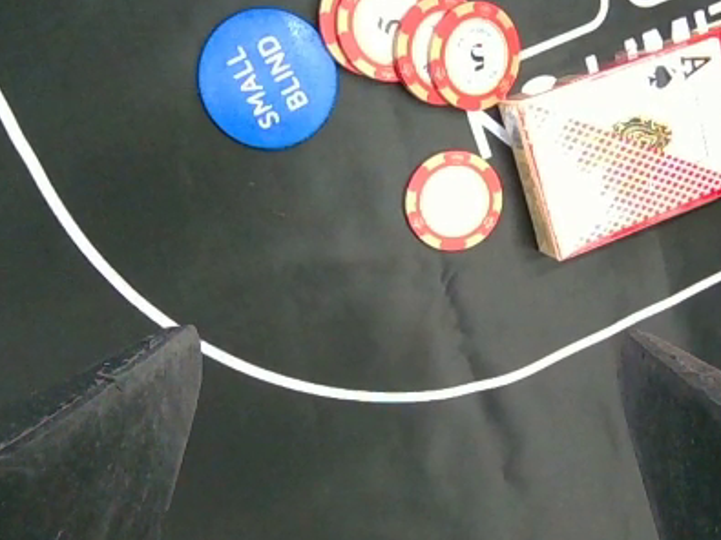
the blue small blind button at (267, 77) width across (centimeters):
5
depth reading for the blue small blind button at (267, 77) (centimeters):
26
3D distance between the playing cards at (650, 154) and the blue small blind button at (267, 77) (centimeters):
15
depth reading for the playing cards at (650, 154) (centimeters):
28
